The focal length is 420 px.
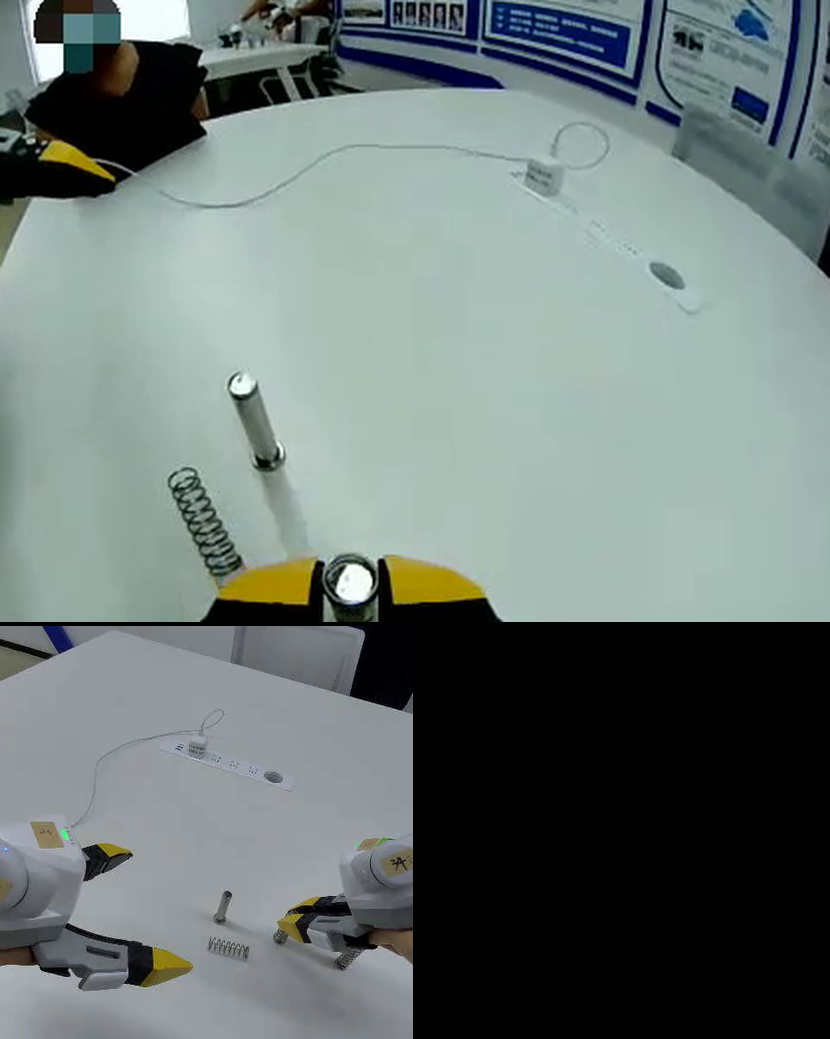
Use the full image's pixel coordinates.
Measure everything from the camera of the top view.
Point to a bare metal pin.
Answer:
(252,422)

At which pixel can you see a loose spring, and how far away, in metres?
[202,515], 0.147 metres

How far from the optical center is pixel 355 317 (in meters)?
0.26

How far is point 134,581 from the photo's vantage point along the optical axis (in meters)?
0.12

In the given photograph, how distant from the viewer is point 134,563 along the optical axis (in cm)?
12.8

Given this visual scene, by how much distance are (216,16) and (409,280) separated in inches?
180.09

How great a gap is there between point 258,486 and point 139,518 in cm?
6.2

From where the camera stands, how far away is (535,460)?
196mm

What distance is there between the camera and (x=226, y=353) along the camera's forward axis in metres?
0.23

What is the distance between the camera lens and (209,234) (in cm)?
33.2

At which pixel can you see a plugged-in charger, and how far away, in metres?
[546, 175], 0.419 metres

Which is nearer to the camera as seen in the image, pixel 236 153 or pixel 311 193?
pixel 311 193

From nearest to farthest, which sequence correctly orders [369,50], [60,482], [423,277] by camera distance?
[60,482] → [423,277] → [369,50]

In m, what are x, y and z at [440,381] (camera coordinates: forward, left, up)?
(0.229, -0.015, -0.039)

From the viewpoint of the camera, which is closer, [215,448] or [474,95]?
[215,448]

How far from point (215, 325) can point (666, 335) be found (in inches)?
12.87

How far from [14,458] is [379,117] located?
0.65 metres

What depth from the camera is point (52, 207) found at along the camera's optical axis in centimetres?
40.0

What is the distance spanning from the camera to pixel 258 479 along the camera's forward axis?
0.17m

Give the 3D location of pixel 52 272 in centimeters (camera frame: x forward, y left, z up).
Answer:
(28.5, 33.8, 5.0)
